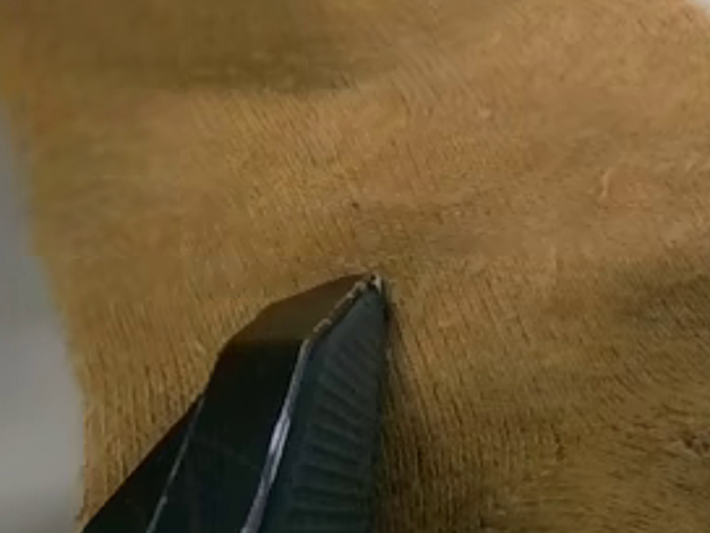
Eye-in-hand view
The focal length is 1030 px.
In this picture, how far from the camera is the surface at column 494, row 398 (millimetres)?
95 millimetres
delta depth the surface at column 178, row 56 vs the surface at column 700, row 215 (millimetres)?
27 millimetres
How far is the sock at column 471, row 267 from me, looking through this camera (millimetres)?
103 millimetres
